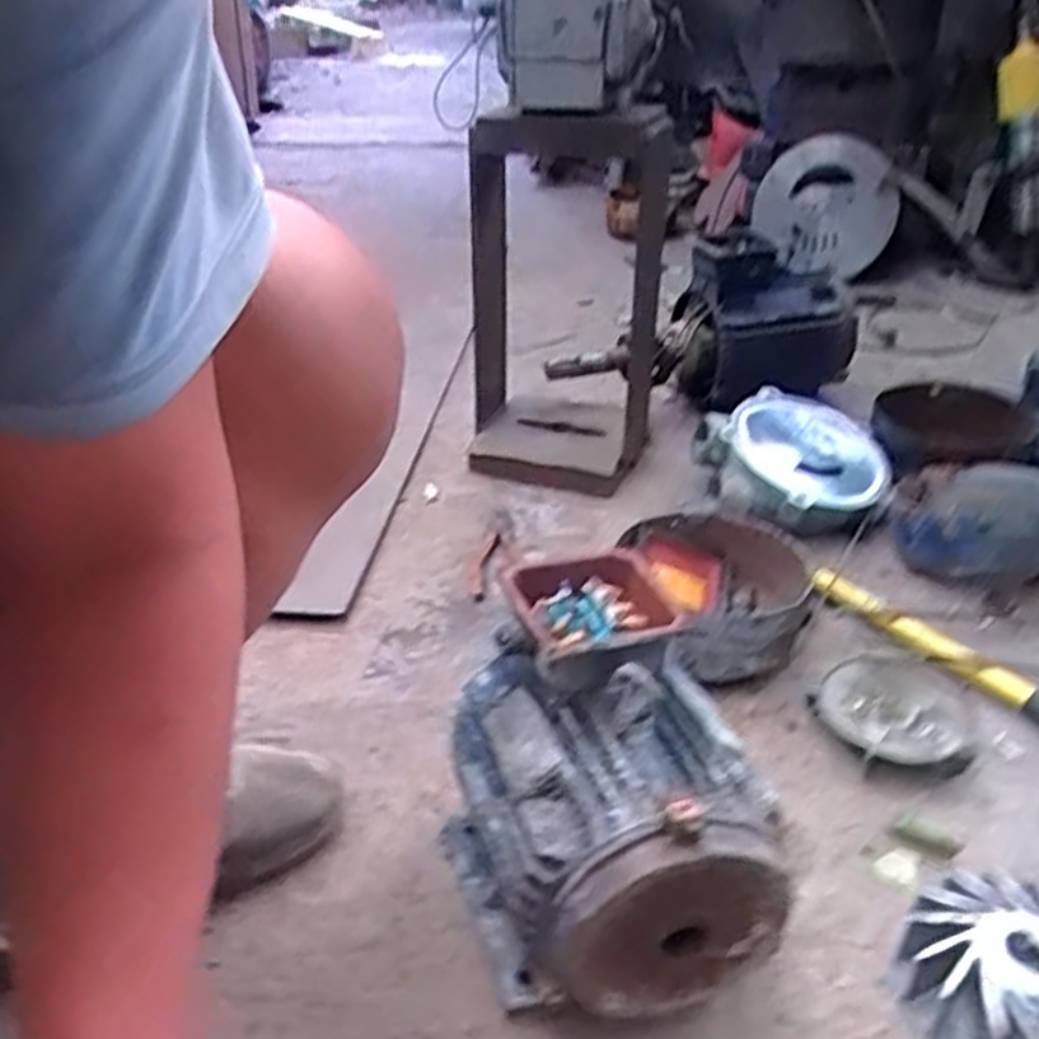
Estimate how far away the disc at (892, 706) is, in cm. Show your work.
Endpoints: (807, 695), (977, 732)
Physical size ≈ 15.9 cm
Size in pixels = √((977 − 807)² + (732 − 695)²) = 174 px
Focal length ≈ 970 px
Depth = focal length × physical size / size in pixels = 970 × 15.9 / 174 = 88.6 cm
